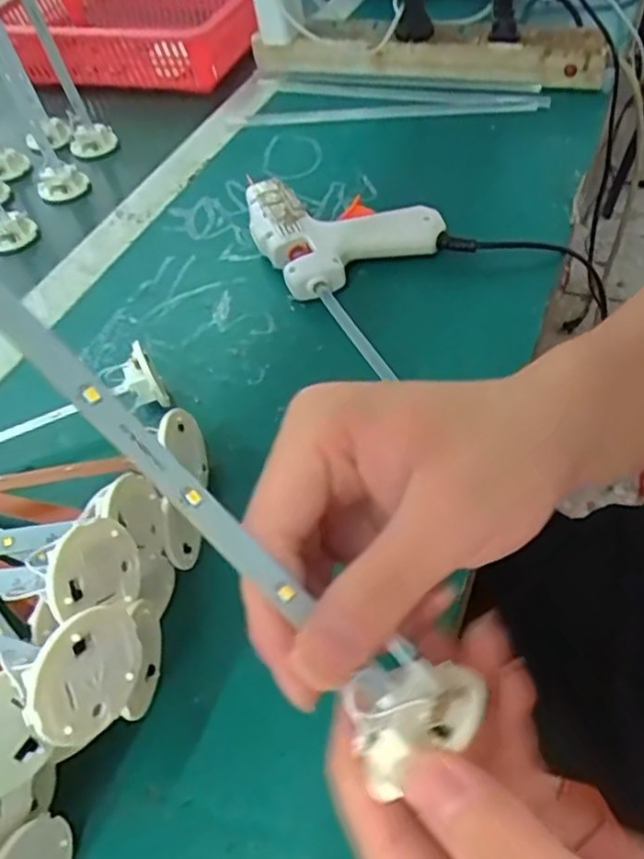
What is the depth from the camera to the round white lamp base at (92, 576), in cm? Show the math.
Edges: (113, 520), (59, 622)
Physical size across the view ≈ 3.8 cm
Size in pixels = √((113 − 59)² + (622 − 520)²) = 115 px
Focal length ≈ 680 px
Distance from the camera = focal length × physical size / size in pixels = 680 × 3.8 / 115 = 22.5 cm
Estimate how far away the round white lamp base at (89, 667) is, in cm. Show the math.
Edges: (81, 611), (81, 748)
Physical size across the view ≈ 4.0 cm
Size in pixels = 748 − 611 = 137 px
Distance from the camera = focal length × physical size / size in pixels = 680 × 4.0 / 137 = 19.9 cm
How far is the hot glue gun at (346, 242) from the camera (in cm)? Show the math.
Edges: (246, 193), (446, 229)
Physical size across the view ≈ 13.7 cm
Size in pixels = √((446 − 246)² + (229 − 193)²) = 203 px
Distance from the camera = focal length × physical size / size in pixels = 680 × 13.7 / 203 = 45.9 cm
